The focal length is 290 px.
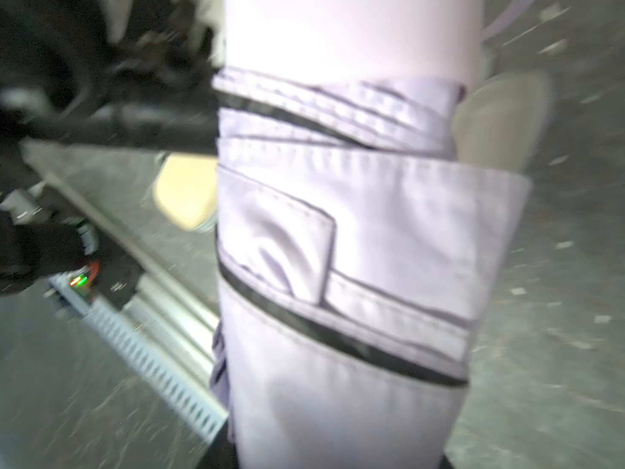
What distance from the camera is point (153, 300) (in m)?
0.35

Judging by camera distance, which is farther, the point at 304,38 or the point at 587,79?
the point at 587,79

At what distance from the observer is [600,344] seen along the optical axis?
217 millimetres

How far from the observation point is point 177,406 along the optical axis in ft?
1.15

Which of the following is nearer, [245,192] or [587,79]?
[245,192]

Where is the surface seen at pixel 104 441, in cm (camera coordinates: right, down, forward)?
(-26.8, 25.1, 38.8)

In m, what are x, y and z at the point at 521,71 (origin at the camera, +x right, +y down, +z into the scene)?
(0.173, -0.125, 0.225)

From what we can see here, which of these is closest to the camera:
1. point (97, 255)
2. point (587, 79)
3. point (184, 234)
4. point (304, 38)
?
point (304, 38)

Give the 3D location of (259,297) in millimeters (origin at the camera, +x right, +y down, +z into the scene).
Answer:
(-11, 12, 62)

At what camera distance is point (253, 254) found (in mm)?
61

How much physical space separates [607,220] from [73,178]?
57.5cm

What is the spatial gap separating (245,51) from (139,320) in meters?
0.38

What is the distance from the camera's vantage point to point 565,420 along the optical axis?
227 millimetres

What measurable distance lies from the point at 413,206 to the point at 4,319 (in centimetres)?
61.5

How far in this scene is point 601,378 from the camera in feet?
0.71

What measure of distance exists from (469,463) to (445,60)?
96 millimetres

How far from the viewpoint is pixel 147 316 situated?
0.36 meters

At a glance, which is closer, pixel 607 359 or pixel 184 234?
pixel 607 359

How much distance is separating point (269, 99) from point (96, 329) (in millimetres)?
444

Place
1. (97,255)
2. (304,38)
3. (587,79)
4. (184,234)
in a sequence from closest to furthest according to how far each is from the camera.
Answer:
(304,38), (587,79), (184,234), (97,255)

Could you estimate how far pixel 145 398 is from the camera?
1.195 ft

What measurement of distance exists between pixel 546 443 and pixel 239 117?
0.33 meters

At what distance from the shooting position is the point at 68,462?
412mm
